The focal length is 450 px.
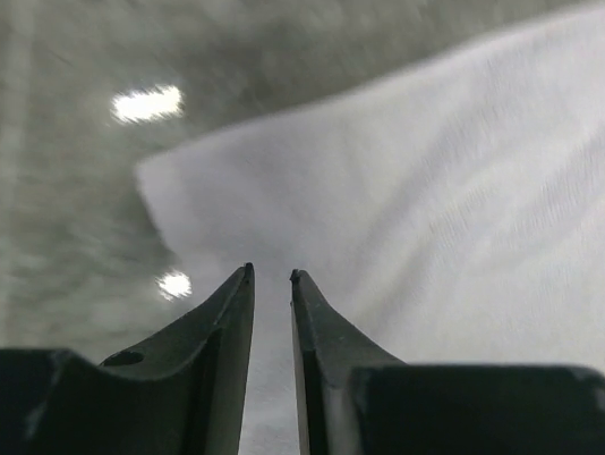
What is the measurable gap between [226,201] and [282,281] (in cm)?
4.6

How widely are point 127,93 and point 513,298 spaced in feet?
0.690

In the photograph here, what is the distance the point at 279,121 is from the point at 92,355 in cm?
13.5

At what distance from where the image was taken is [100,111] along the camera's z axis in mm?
173

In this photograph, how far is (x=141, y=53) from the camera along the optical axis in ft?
0.557

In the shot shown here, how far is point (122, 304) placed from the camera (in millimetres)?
196

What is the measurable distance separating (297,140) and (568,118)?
13.0 centimetres

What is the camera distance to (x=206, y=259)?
0.648 feet

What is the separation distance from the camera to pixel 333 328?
0.306ft

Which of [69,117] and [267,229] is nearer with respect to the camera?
[69,117]

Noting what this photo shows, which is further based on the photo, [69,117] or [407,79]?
[407,79]

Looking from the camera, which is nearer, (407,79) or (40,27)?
(40,27)

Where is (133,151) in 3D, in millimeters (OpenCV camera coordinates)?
(-69, -31, 179)

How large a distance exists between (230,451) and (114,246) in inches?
4.77

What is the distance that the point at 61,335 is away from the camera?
0.639 feet

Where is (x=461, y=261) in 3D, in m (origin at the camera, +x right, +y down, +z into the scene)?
(0.079, 0.017, 0.222)

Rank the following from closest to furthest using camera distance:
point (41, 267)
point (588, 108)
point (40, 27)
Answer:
point (40, 27), point (41, 267), point (588, 108)

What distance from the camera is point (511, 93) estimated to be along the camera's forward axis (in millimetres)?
202

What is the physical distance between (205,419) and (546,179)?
209 mm

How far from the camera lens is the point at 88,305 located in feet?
0.634

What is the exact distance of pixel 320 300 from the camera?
4.47 inches

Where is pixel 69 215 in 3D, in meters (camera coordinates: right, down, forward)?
(-0.097, -0.005, 0.181)

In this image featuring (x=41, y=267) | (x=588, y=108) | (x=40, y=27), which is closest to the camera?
(x=40, y=27)
